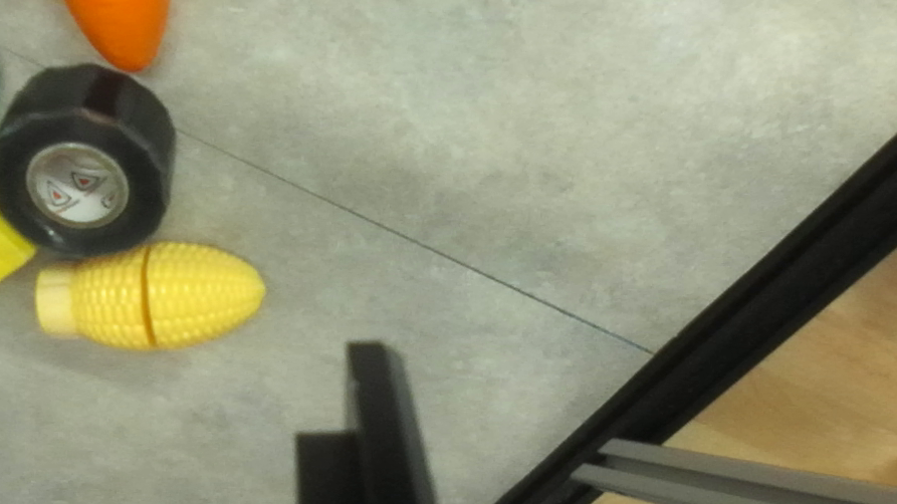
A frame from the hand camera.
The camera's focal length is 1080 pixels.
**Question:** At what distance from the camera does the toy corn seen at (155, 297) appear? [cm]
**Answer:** 36.2cm

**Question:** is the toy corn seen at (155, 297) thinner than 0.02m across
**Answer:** No

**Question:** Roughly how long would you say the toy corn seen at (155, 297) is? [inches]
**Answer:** 3.1in

